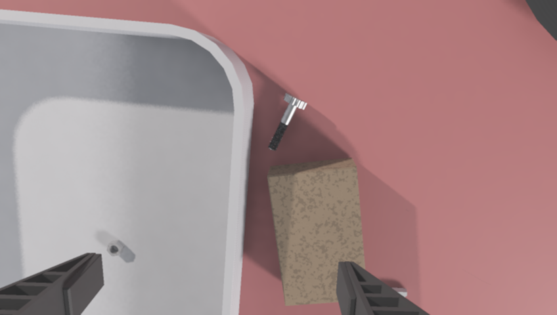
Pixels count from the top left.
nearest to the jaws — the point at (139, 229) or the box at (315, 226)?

the box at (315, 226)

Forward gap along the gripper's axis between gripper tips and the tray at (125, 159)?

131 mm

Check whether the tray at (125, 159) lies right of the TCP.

no

